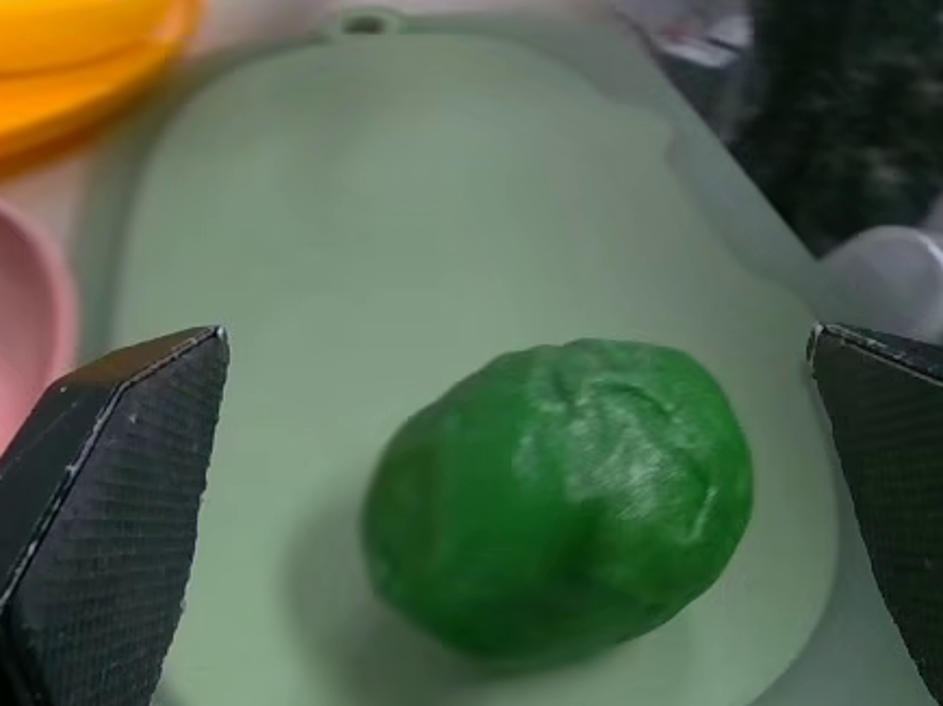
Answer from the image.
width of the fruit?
approx. 6.7 centimeters
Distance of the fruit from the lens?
approx. 12.8 centimeters
